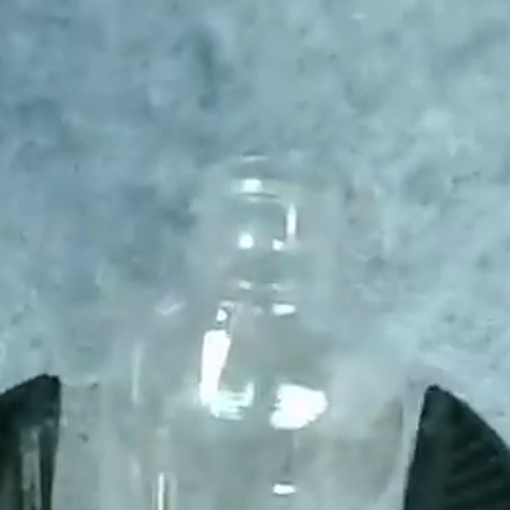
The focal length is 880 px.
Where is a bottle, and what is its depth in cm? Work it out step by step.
Location: (249, 456)
Edge pixels: (103, 429), (401, 440)
Span in pixels = sqrt((401 - 103)^2 + (440 - 429)^2) = 298 px
Physical span: about 4.8 cm
Distance from the camera = focal length * physical span / span in pixels = 880 * 4.8 / 298 = 14.2 cm
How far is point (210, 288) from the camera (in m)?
0.139
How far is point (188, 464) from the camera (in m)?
0.144
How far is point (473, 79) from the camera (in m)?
0.125
